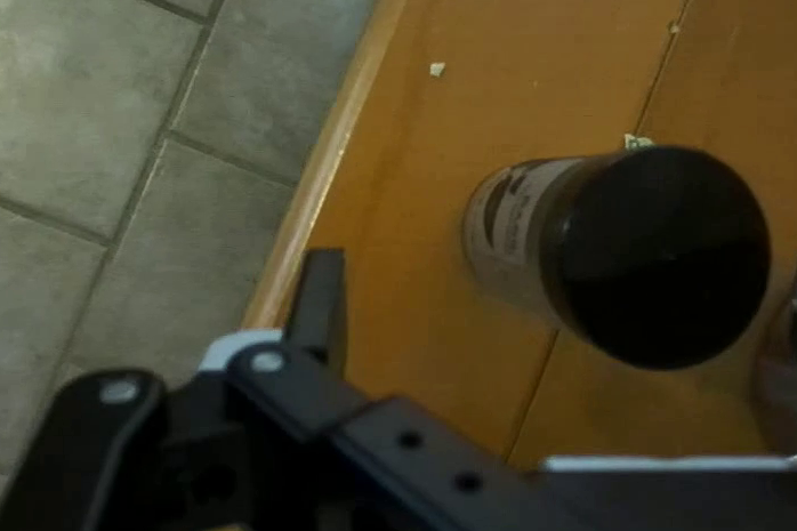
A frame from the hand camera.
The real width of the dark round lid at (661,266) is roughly 4 centimeters.
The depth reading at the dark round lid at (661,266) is 15 centimeters.
